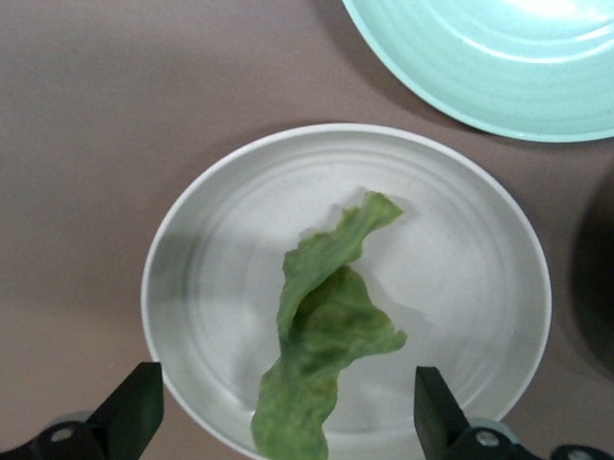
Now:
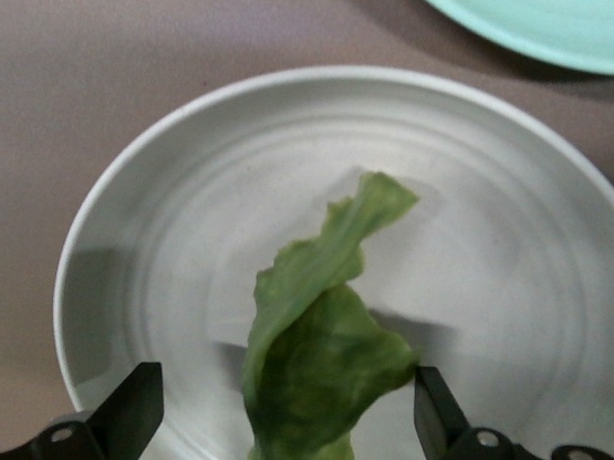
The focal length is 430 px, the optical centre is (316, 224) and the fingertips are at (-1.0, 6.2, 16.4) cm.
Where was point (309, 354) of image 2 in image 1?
[324, 313]
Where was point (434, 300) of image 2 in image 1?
[406, 276]
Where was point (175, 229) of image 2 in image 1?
[227, 221]
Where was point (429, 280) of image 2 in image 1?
[404, 262]
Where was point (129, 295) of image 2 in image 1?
[190, 267]
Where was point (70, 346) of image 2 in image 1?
[150, 303]
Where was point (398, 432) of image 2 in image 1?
[368, 375]
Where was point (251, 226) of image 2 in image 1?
[283, 220]
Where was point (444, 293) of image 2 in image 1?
[413, 272]
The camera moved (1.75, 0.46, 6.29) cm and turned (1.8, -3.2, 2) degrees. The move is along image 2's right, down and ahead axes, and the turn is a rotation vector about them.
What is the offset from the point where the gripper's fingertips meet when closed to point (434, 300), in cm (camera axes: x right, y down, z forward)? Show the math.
Same point in image 1: (406, 276)
Lens distortion: small
Corrected for the turn = (406, 276) rotated by (-1.8, 3.2, -2) degrees = (434, 287)
Shift in y = 287 - 300 = -13 px
Pixels from centre = 287 - 224 = 63 px
Depth = (focal length × move down - pixels from centre × move ahead) / shift = (430 × 0.46 - 63 × 6.29) / (-13) = (197.8 - 396.27) / (-13) = -198.47 / (-13) = 15.3 cm
Right of the camera = (x - centre x) × depth / focal length = (434 - 316) × 15.3 / 430 = 4.2 cm
Down from the camera = (y - centre y) × depth / focal length = (300 - 224) × 15.3 / 430 = 2.7 cm
Offset = (right, down, depth) - fingertips = (4.2, 2.7, 15.3) - (-1.0, 6.2, 16.4) = (5.2, -3.5, -1.1) cm
Would the fingertips close on that exact spot? no
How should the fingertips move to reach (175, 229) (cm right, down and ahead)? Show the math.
Same point in image 1: (227, 221)
Lens distortion: small
Corrected for the turn = (227, 221) rotated by (-1.8, 3.2, -2) degrees = (252, 237)
Shift in x = 252 - 175 = 77 px
Pixels from centre = 252 - 316 = -64 px
Depth = (focal length × move right - pixels from centre × move ahead) / shift = (430 × 1.75 - (-64) × 6.29) / 77 = (752.5 - (-402.56)) / 77 = 1155.06 / 77 = 15.0 cm
Right of the camera = (x - centre x) × depth / focal length = (175 - 316) × 15.0 / 430 = -4.9 cm
Down from the camera = (y - centre y) × depth / focal length = (229 - 224) × 15.0 / 430 = 0.2 cm
Offset = (right, down, depth) - fingertips = (-4.9, 0.2, 15.0) - (-1.0, 6.2, 16.4) = (-3.9, -6.0, -1.4) cm
Would the fingertips close on that exact spot? no
